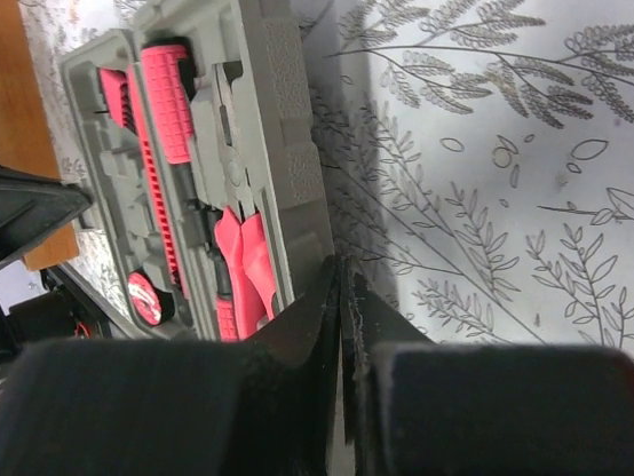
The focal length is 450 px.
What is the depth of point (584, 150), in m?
0.115
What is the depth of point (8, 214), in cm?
31.2
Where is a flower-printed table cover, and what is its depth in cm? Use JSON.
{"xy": [506, 81], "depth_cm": 12.3}
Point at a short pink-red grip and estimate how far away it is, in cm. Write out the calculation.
Position in the image: (160, 61)
Opposite edges: (164, 46), (171, 162)
Size in the image = sqrt((171 - 164)**2 + (162 - 46)**2) = 116 px
True size ~ 5.4 cm
Distance from the camera = focal length * true size / size in the image = 450 * 5.4 / 116 = 20.9 cm
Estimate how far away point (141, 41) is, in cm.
20.8
